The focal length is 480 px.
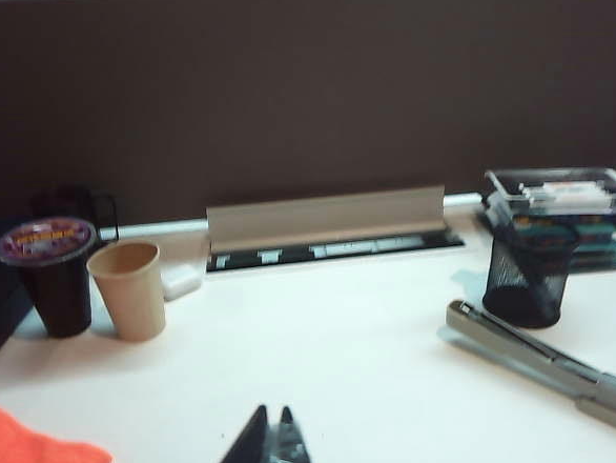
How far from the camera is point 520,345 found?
1.482ft

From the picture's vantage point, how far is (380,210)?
2.443ft

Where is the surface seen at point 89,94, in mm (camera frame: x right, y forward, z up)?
(-296, 660, 186)

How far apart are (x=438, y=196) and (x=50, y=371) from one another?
22.27 inches

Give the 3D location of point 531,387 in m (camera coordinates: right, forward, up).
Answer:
(0.208, 0.442, -0.146)

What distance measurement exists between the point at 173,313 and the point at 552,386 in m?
0.42

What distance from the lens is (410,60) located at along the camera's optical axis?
68.0 centimetres

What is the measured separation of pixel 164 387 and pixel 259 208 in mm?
323

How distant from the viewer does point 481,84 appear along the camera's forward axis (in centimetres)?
70.6

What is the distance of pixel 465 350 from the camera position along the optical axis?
0.49 m

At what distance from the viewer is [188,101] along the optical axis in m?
0.68

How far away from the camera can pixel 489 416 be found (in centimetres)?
41.7

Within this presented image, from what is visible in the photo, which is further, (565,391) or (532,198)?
(532,198)

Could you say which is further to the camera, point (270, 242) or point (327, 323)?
point (270, 242)

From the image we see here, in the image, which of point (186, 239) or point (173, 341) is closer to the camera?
point (173, 341)

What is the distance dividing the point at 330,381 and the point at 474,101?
1.584ft

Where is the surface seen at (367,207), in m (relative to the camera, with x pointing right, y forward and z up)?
(0.093, 0.741, 0.037)

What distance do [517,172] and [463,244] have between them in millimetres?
137

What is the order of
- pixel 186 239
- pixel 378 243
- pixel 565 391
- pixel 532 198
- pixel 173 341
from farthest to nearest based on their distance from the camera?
1. pixel 186 239
2. pixel 378 243
3. pixel 532 198
4. pixel 173 341
5. pixel 565 391

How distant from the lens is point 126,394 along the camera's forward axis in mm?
468

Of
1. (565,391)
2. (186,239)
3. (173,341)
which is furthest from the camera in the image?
(186,239)

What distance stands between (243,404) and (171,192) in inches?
15.57

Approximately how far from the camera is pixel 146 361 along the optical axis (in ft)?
1.67
